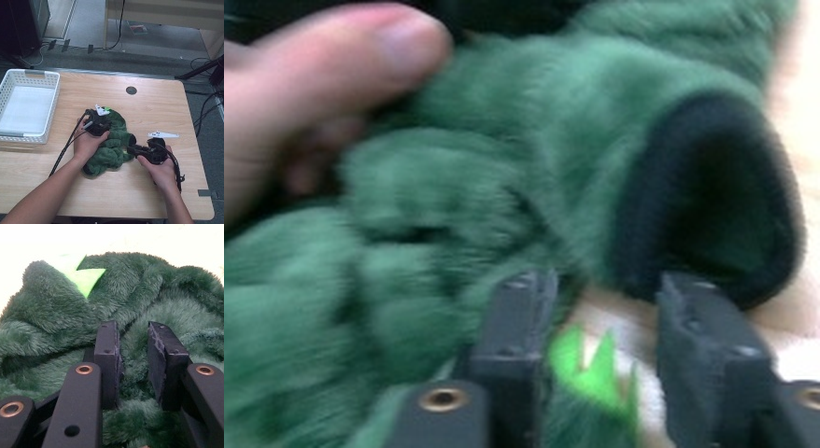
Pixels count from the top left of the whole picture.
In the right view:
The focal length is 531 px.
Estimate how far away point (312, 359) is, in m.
0.114
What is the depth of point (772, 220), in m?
0.095
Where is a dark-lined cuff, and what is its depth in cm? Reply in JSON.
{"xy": [706, 207], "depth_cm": 10.2}
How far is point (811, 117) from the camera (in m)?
0.145
